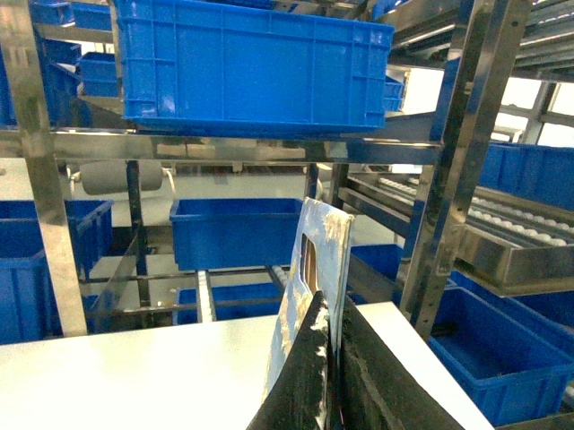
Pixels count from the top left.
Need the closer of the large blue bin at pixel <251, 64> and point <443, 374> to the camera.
the large blue bin at pixel <251, 64>
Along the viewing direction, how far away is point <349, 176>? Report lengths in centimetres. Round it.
about 135 cm
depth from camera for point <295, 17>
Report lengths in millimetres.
about 526 mm
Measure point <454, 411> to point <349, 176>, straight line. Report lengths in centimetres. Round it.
about 93 cm
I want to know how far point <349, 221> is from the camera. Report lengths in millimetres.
about 89 mm
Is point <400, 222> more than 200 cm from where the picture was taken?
no
